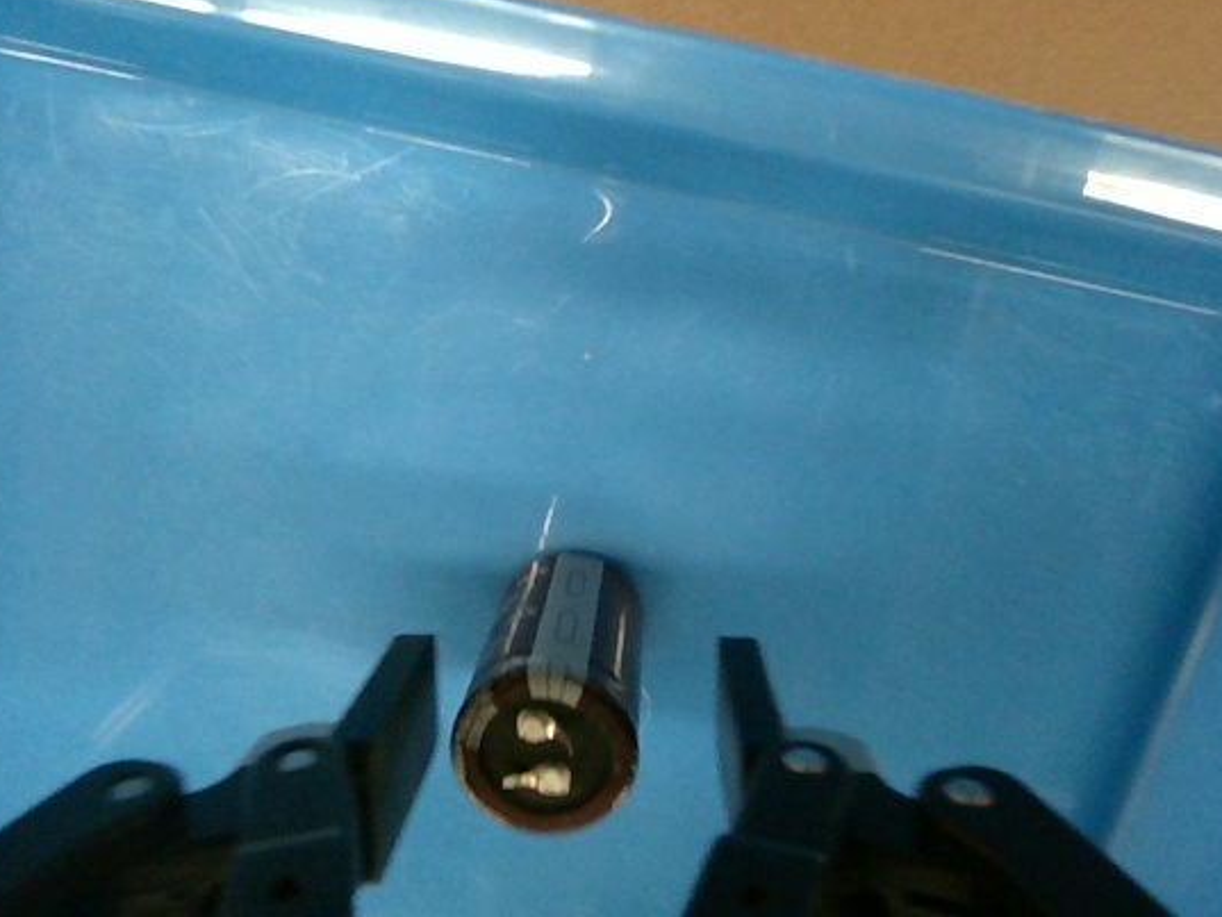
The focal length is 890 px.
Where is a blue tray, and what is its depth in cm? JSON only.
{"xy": [986, 260], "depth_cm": 16.4}
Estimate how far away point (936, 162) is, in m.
0.131
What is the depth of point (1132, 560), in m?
0.178
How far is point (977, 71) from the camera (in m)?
0.158
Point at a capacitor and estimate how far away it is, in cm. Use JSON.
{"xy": [554, 679], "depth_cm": 13.6}
